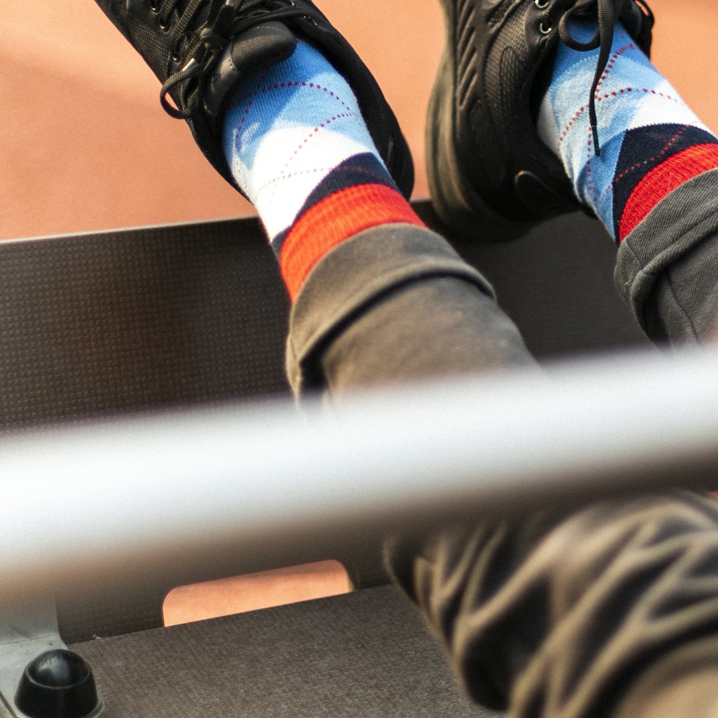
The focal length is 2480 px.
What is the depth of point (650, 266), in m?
1.18
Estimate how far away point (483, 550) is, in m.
0.98
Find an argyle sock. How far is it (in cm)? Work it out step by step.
Pixel: (307, 160)
Opposite edges: (274, 65), (337, 244)
Size in the image = sqrt((337 - 274)^2 + (244 - 65)^2) = 190 px
Physical size ≈ 9.4 cm
Depth = focal length * physical size / size in the image = 2480 * 9.4 / 190 = 122.7 cm
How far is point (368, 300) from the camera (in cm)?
107.1
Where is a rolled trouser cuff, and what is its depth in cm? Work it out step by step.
Pixel: (365, 287)
Opposite edges: (287, 340), (442, 237)
Size in the image = sqrt((442 - 287)^2 + (340 - 237)^2) = 186 px
Physical size ≈ 8.2 cm
Depth = focal length * physical size / size in the image = 2480 * 8.2 / 186 = 109.3 cm
